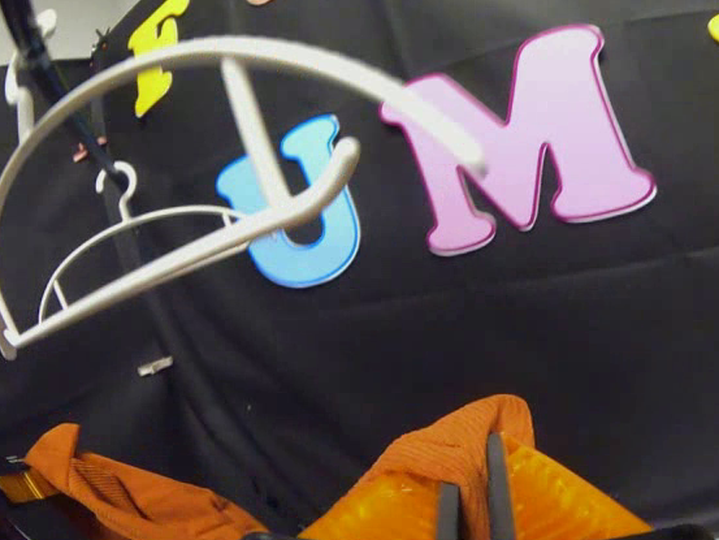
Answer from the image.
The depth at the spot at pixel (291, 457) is 99.2 centimeters.
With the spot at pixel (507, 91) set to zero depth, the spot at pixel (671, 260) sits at -6.3 centimeters.
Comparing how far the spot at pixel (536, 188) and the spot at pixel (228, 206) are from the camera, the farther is the spot at pixel (228, 206).
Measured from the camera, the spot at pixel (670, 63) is 34.8 centimeters away.
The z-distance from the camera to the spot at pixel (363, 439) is 83.0 centimeters.
